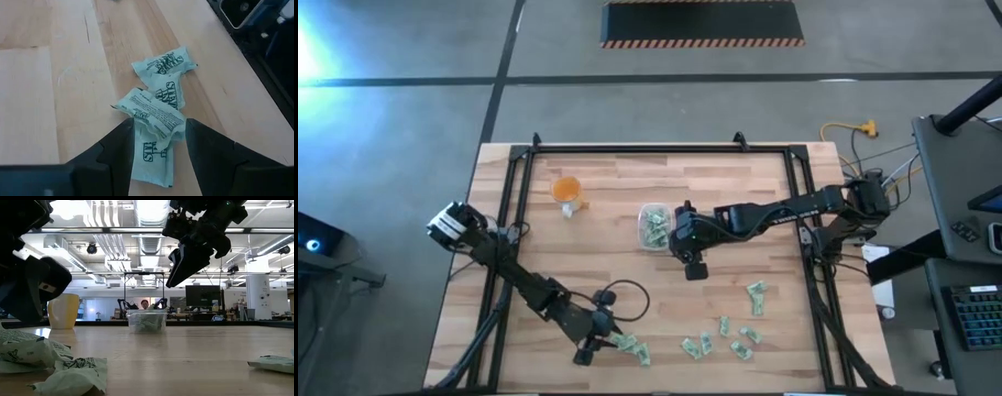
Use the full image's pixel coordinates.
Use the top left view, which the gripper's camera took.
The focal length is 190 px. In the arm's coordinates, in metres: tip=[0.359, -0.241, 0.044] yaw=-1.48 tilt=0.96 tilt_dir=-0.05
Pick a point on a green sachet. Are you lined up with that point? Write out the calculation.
Green sachet: at (151, 116)
Spot straight below the gripper: (155, 134)
Error right in the picture ≈ -0.003 m
Error up in the picture ≈ 0.012 m
Picture right, in the arm's axes = (cos(yaw), sin(yaw)) = (cos(-1.48), sin(-1.48)) = (0.091, -0.996)
Picture up, in the arm's axes = (-sin(yaw), cos(yaw)) = (0.996, 0.091)
Move = error right · picture right + error up · picture up = -0.003 · (0.091, -0.996) + 0.012 · (0.996, 0.091) = (0.012, 0.004) m
Goal = tip + move = (0.359, -0.241) + (0.012, 0.004) = (0.371, -0.237) m
Length of the move = √(0.012² + 0.004²) = 0.013 m
Lined up (within 0.02 m)? 0.013 < 0.02, so yes
